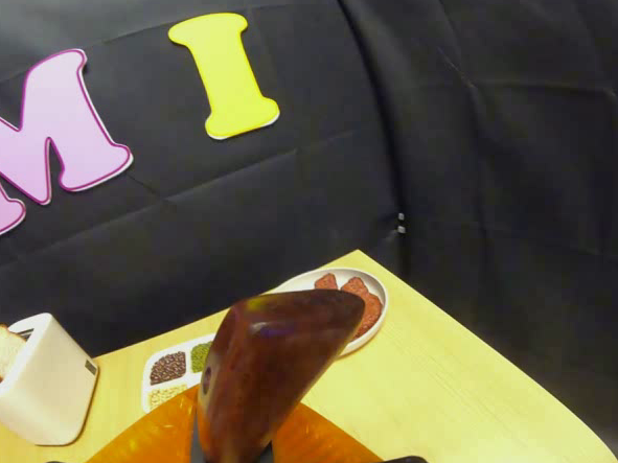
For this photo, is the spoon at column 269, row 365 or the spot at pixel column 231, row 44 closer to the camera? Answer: the spoon at column 269, row 365
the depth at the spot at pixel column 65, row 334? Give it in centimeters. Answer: 42.1 centimeters
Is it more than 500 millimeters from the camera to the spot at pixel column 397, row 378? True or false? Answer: false
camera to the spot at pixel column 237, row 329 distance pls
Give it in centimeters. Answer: 6.4 centimeters
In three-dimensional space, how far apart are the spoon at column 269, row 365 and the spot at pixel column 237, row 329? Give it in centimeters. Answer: 1.1 centimeters
